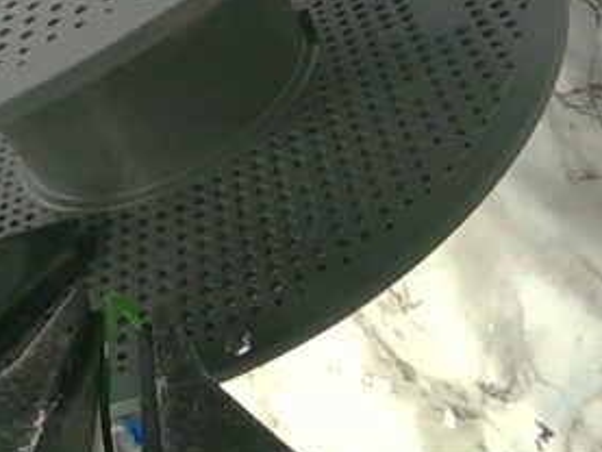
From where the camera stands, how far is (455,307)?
12.85 inches

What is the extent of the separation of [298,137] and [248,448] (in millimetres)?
109

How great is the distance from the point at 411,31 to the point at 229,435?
5.08 inches

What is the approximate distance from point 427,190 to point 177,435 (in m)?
0.087

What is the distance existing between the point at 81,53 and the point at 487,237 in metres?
0.223

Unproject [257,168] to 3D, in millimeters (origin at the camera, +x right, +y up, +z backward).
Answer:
(-10, 12, -183)

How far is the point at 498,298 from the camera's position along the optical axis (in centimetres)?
30.6

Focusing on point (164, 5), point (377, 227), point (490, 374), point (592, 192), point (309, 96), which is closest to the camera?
point (164, 5)

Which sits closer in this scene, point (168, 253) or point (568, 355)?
point (168, 253)

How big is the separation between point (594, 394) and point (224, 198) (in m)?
0.151

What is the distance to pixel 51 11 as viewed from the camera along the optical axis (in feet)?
0.402

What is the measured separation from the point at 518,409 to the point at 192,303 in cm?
17.3

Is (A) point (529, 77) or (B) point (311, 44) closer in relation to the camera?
(A) point (529, 77)

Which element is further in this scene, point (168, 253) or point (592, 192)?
point (592, 192)

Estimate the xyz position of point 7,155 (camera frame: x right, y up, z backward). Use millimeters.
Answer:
(-80, 19, -224)

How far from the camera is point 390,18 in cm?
20.0

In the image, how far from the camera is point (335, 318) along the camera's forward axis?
15.1cm

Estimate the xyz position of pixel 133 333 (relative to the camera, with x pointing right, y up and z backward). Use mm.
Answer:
(-32, -21, -163)

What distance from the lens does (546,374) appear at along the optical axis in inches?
11.41

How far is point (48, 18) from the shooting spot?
12.1 cm

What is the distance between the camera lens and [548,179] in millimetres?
284

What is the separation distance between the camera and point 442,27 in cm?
19.1

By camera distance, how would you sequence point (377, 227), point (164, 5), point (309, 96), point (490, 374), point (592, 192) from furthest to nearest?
point (490, 374) → point (592, 192) → point (309, 96) → point (377, 227) → point (164, 5)
